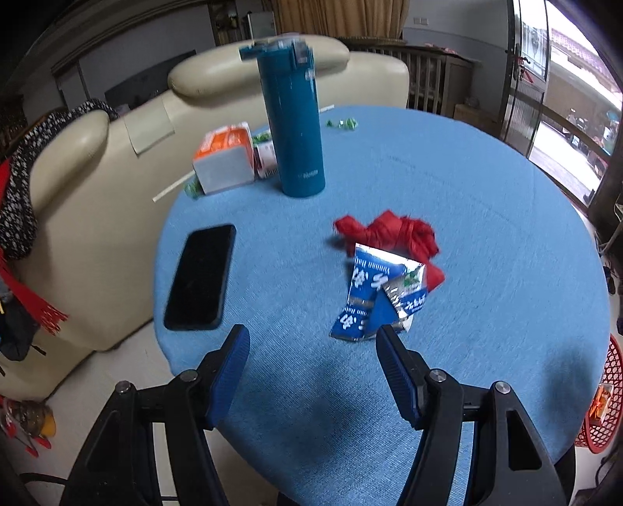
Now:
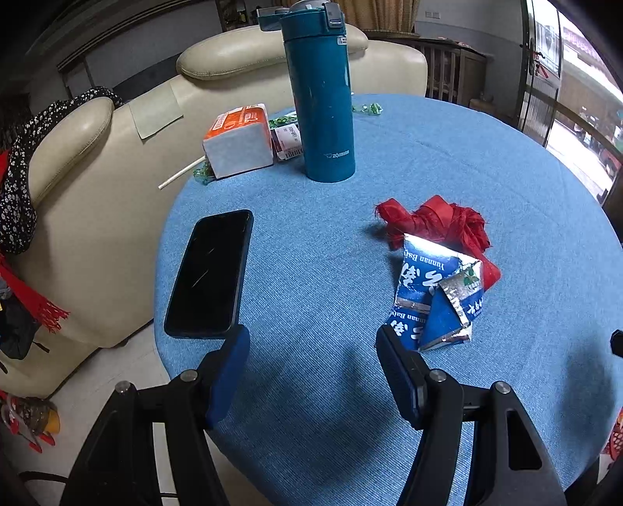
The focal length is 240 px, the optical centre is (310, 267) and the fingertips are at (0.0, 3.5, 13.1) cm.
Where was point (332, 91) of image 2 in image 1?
[302, 119]
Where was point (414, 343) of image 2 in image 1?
[360, 333]
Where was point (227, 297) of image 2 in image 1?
[215, 296]
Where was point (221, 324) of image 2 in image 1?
[210, 318]
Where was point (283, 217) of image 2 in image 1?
[260, 229]
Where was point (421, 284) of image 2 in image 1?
[369, 285]
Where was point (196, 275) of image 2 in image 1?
[189, 279]
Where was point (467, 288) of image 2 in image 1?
[407, 288]
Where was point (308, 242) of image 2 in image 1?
[280, 251]
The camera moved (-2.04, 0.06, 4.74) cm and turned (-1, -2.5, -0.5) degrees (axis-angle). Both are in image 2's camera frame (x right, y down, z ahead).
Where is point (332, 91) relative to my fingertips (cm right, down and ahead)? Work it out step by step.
Same point in image 1: (302, 119)
Lens distortion: too large to triangulate
Depth by eye ≈ 19.1 cm
Right of the camera ≈ 2.2 cm
Down from the camera ≈ -17.6 cm
Offset = (right, down, depth) - fingertips = (2.2, -17.6, 19.1) - (0.0, 3.5, 13.1) = (2.2, -21.1, 6.0) cm
Would the fingertips close on that exact spot? no
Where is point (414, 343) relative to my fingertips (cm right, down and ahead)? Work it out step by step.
Same point in image 1: (360, 333)
Lens distortion: too large to triangulate
Depth by eye ≈ 14.7 cm
Right of the camera ≈ 7.1 cm
Down from the camera ≈ 5.2 cm
Offset = (right, down, depth) - fingertips = (7.1, 5.2, 14.7) - (0.0, 3.5, 13.1) = (7.1, 1.7, 1.6) cm
Would the fingertips close on that exact spot? no
